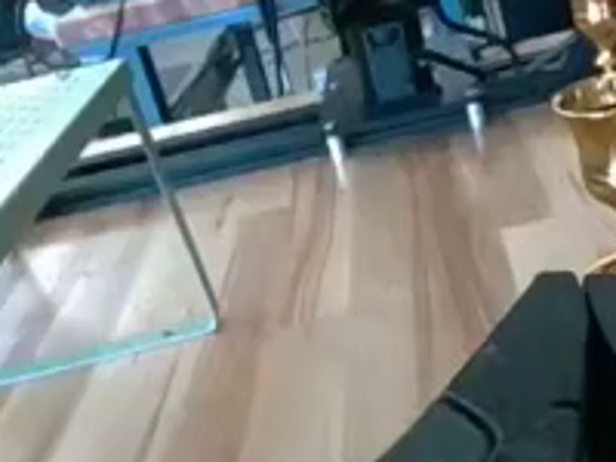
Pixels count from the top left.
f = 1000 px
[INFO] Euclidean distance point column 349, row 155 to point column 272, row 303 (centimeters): 21.7
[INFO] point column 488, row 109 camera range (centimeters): 75.1
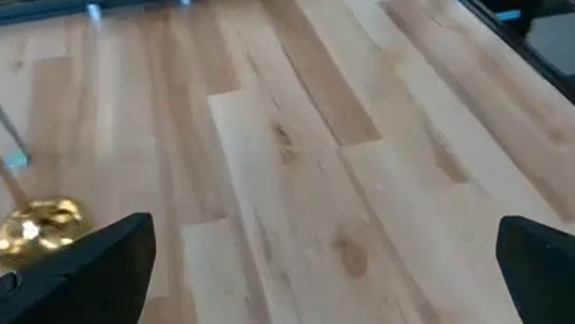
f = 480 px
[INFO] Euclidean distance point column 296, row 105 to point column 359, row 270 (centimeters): 17.8
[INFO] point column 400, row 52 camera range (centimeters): 49.7
